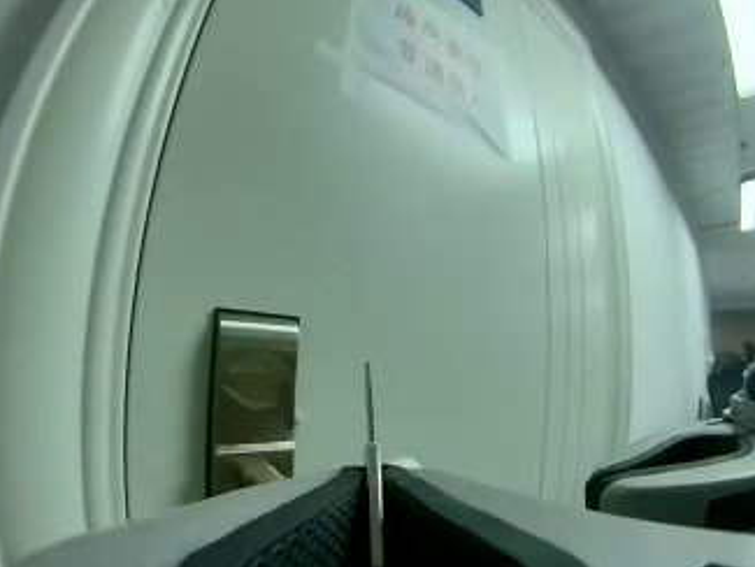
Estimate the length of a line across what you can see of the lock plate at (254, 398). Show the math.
Actual span ≈ 6.6 cm
Opposite edges: (207, 402), (293, 406)
Apparent span = sqrt((293 - 207)^2 + (406 - 402)^2) = 86 px
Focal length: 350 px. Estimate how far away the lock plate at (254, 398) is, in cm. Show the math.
Distance = focal length * actual span / apparent span = 350 * 6.6 / 86 = 26.9 cm
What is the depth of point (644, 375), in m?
0.883
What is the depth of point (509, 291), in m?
0.475
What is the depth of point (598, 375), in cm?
65.1
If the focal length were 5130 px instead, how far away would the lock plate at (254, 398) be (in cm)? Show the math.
Distance = focal length * actual span / apparent span = 5130 * 6.6 / 86 = 393.7 cm
